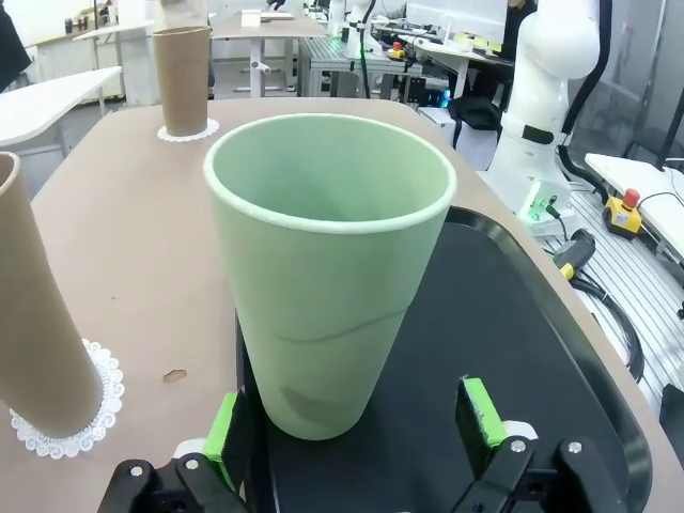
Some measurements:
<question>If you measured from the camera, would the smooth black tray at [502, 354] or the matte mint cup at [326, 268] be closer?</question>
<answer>It looks like the matte mint cup is nearer.</answer>
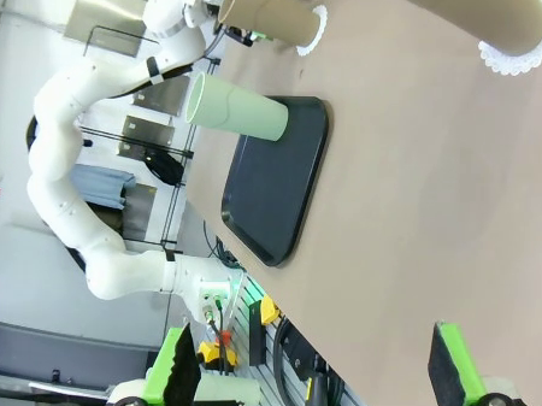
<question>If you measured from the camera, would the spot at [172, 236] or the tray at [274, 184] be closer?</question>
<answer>It looks like the tray at [274, 184] is nearer.</answer>
